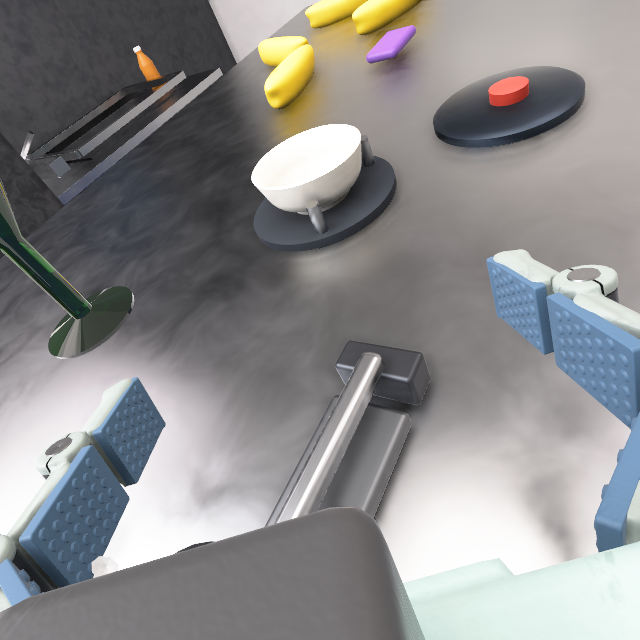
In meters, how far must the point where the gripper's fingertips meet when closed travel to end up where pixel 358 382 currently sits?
0.073

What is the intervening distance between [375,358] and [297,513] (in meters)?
0.090

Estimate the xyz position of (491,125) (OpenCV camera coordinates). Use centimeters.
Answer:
(16.0, -18.1, 41.4)

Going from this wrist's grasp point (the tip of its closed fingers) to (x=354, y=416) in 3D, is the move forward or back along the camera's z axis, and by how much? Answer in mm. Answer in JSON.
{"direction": "forward", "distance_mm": 56}

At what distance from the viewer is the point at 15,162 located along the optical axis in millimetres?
1234

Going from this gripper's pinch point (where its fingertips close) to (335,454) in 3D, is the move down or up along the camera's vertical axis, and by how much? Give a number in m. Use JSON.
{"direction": "down", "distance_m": 0.056}

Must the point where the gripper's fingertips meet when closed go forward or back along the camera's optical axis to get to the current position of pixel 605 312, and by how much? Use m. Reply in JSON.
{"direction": "back", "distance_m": 0.064}

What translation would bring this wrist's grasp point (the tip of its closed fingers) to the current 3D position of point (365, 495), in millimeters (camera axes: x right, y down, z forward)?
(24, 76, 47)

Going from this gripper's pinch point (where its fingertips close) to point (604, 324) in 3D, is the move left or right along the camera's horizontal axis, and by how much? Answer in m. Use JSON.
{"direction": "right", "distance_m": 0.068}

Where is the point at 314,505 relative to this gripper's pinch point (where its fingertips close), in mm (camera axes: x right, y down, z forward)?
(-1, 76, 34)

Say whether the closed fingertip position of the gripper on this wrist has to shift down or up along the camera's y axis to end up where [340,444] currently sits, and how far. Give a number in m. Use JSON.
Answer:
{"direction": "down", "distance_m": 0.052}

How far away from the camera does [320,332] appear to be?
0.326 metres

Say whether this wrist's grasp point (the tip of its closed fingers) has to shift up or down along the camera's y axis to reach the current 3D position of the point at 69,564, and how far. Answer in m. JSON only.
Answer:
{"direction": "down", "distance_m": 0.052}

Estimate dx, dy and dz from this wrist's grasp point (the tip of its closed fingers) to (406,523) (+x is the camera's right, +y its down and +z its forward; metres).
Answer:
(0.043, 0.088, 0.043)

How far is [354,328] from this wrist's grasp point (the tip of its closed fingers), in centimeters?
14.6

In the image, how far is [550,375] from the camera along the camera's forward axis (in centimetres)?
24.0

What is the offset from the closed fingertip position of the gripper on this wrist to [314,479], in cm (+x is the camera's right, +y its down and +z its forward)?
(-0.1, 6.5, 3.7)

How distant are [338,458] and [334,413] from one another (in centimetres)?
2.3

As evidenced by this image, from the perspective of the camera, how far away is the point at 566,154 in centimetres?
36.4
